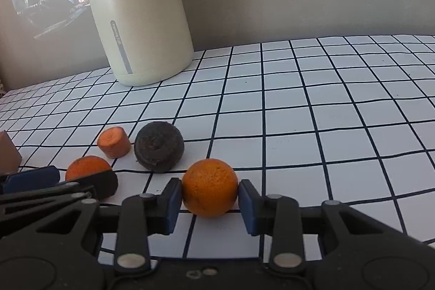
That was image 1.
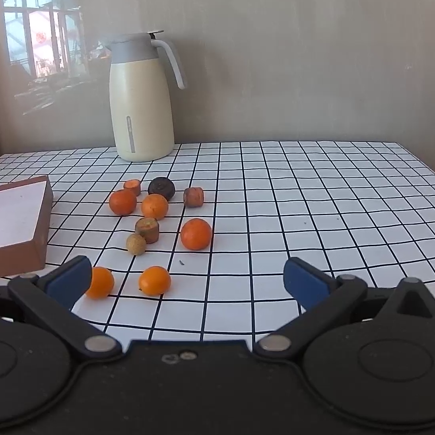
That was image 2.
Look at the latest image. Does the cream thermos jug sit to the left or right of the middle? left
